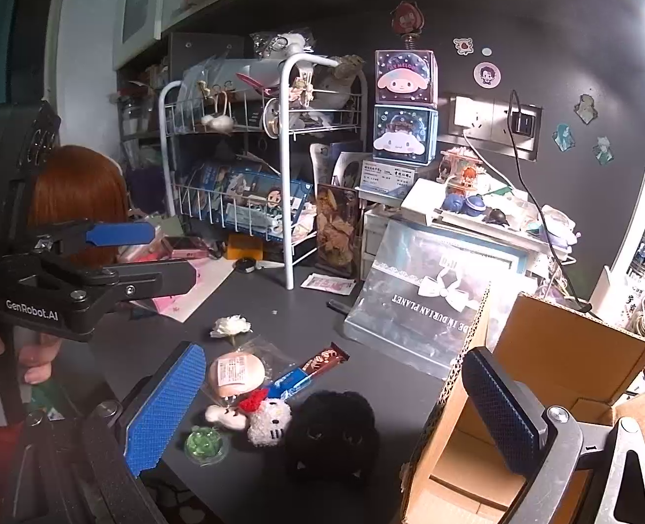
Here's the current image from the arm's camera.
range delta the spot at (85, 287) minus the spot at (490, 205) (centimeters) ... -27.9
